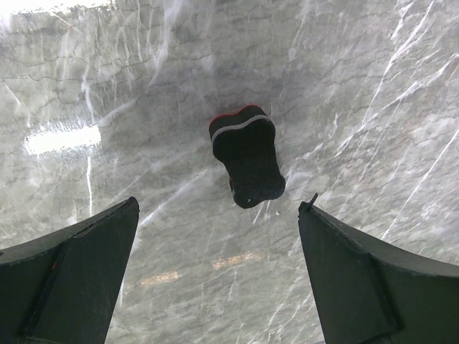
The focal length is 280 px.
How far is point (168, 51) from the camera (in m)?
0.157
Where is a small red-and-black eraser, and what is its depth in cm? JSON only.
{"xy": [246, 154], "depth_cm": 17.4}
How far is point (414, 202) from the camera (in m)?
0.283
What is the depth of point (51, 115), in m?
0.159
